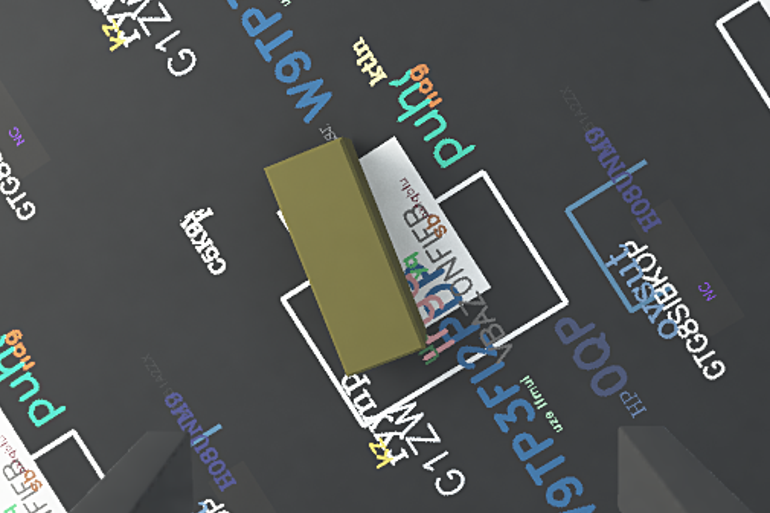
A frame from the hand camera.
Q: how far sideways is pixel (x=31, y=426) from the tool tip
A: 170mm to the left
Q: What's the left-right separation from the fingertips to the block at (x=348, y=255)?
A: 21mm to the left
Q: how much sideways and how much vertical for the gripper to target pixel (x=244, y=237)
A: 70mm to the left and 24mm up
Q: Estimate the camera's range to the block at (x=348, y=255).
A: about 237mm
